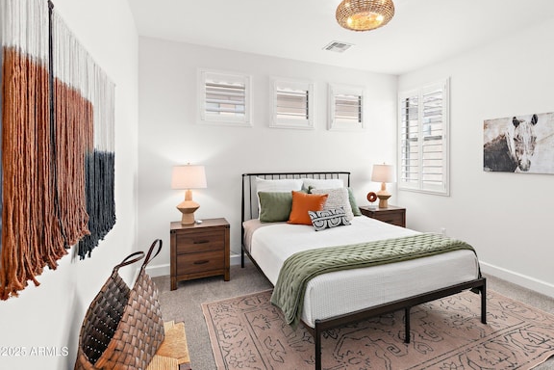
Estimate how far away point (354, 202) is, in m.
4.02
